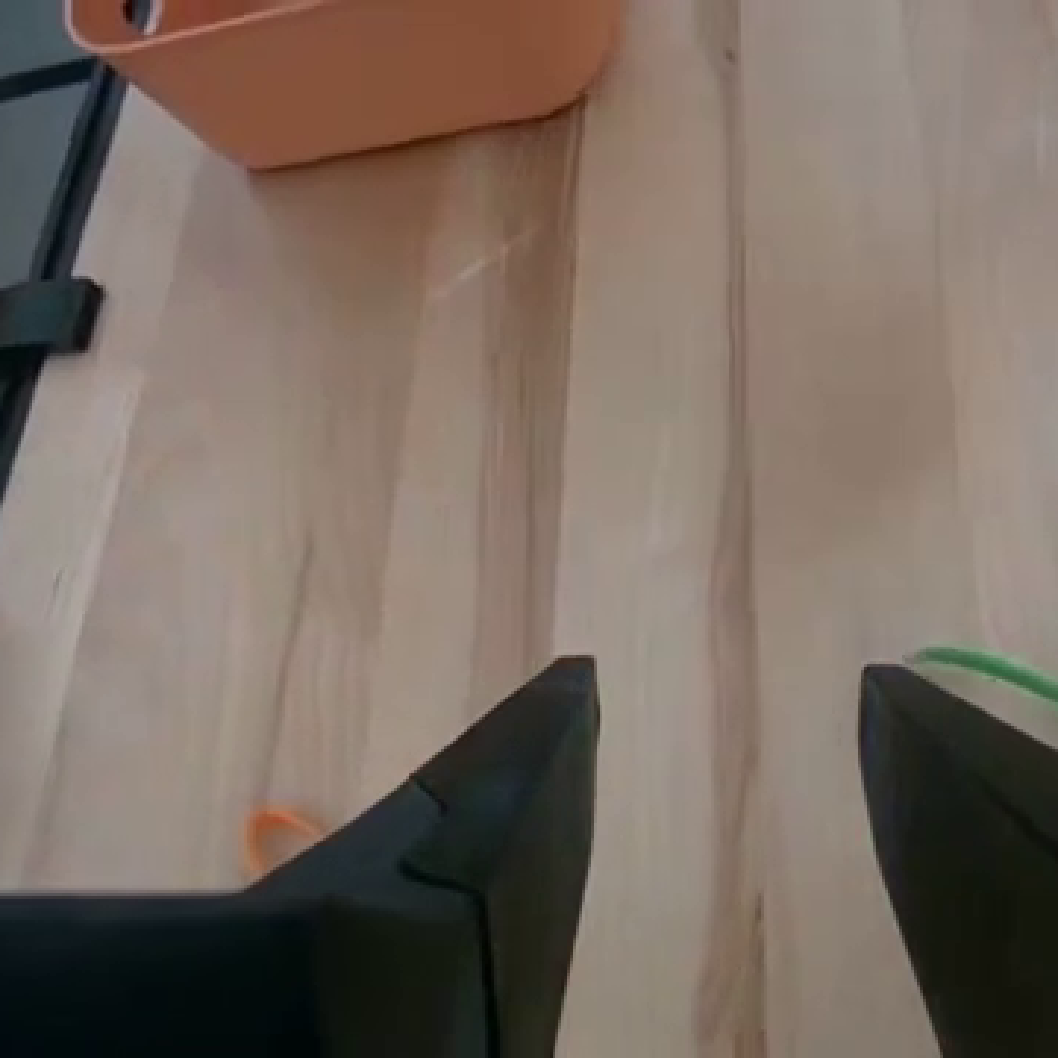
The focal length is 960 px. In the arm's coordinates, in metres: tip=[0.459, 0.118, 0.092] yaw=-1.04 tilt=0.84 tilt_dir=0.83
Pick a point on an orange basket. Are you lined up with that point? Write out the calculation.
Orange basket: at (295, 77)
Going straight down, the gripper lands at: (848, 813)
Offset right in the picture ≈ -0.128 m
Offset up in the picture ≈ 0.195 m
Picture right, in the arm's axes = (cos(yaw), sin(yaw)) = (cos(-1.04), sin(-1.04)) = (0.506, -0.862)
Picture up, in the arm's axes = (-sin(yaw), cos(yaw)) = (0.862, 0.506)
Move = offset right × picture right + offset up × picture up = -0.128 × (0.506, -0.862) + 0.195 × (0.862, 0.506) = (0.103, 0.209) m
Target = tip + move = (0.459, 0.118) + (0.103, 0.209) = (0.562, 0.327) m
Length of the move = √(0.103² + 0.209²) = 0.233 m
Lined up (within 0.02 m)? 0.233 ≥ 0.02, so no
